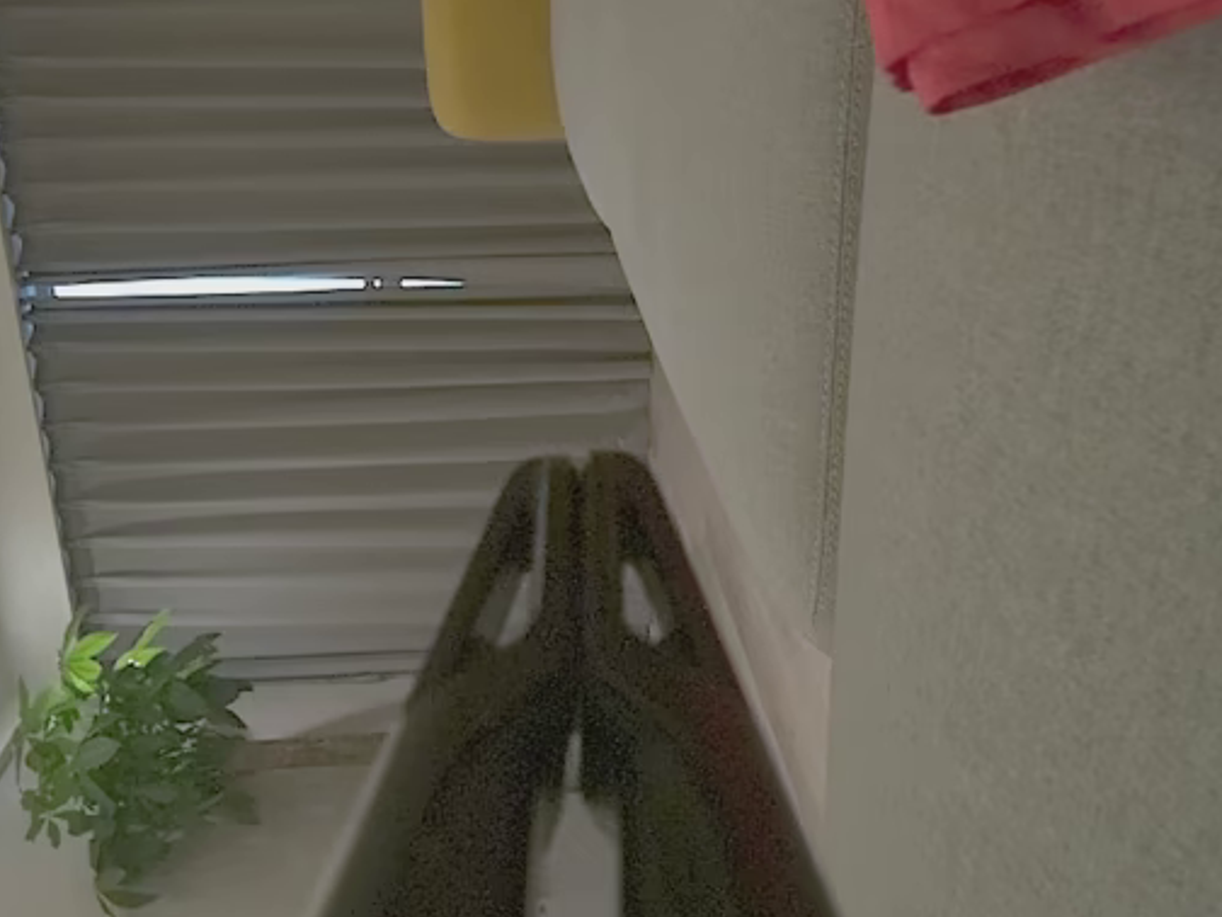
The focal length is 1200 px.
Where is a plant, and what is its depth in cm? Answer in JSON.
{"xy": [129, 728], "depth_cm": 337.2}
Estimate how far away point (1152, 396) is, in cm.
20.5
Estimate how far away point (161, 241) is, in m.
3.734
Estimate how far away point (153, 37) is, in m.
3.519
